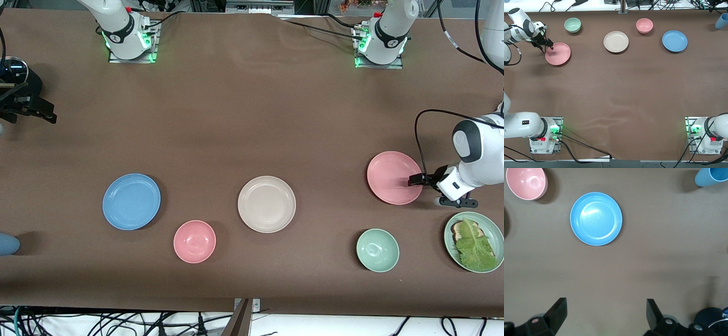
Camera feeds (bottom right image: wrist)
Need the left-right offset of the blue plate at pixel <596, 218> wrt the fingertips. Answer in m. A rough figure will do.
Maybe 0.06 meters left.
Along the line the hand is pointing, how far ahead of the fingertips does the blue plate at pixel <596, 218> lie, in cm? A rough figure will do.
Still 38 centimeters.
